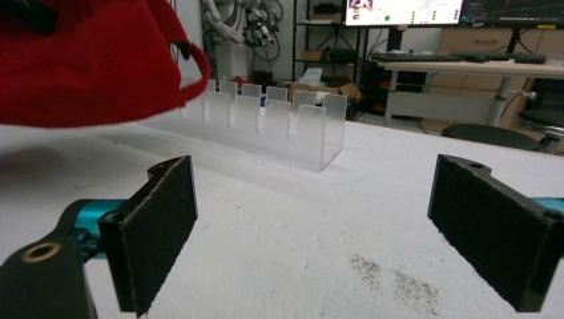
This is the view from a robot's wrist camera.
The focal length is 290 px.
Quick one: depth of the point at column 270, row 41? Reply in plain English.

Maybe 312.0 centimeters.

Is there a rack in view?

Yes

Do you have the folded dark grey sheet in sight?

No

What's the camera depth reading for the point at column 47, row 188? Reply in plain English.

Maybe 26.0 centimeters.

